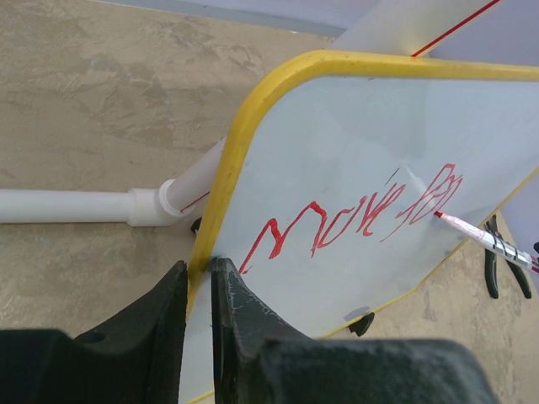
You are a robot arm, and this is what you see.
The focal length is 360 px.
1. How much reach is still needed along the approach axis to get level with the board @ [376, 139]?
3.6 centimetres
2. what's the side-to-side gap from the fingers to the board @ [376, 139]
right by 6.9 centimetres
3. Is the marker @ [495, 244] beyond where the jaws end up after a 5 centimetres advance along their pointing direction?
yes
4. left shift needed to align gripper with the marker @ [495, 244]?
no
